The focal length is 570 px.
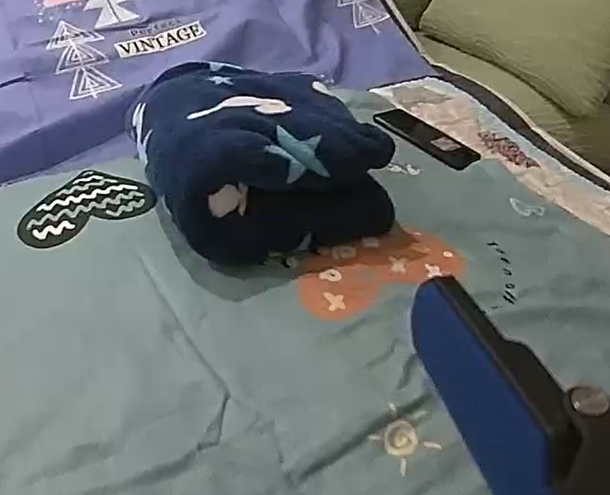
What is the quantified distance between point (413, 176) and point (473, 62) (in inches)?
25.15

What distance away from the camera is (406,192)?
1.967 ft

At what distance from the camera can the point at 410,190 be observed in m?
0.608

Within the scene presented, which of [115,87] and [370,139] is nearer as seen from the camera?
[370,139]

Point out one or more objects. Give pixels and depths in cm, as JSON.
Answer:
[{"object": "purple tree-print sheet", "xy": [13, 39], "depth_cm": 82.3}, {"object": "teal bed sheet", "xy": [104, 419], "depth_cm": 35.1}, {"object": "black phone", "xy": [428, 138], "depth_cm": 75.3}]

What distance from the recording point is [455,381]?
0.338ft

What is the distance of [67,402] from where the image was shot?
0.358 m

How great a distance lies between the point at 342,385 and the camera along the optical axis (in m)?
0.385

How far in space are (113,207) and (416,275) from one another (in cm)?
29.5

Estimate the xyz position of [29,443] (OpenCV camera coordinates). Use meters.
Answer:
(-0.169, 0.137, 0.327)

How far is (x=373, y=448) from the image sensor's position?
345 mm

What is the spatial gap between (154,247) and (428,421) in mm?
279

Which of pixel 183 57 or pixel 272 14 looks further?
pixel 272 14

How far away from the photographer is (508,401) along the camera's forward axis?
0.282 ft

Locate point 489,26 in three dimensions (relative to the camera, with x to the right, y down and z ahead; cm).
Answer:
(42.3, -45.4, 114.0)

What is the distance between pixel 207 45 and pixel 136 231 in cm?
52.6

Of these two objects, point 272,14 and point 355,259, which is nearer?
point 355,259

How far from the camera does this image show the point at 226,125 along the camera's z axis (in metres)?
0.466
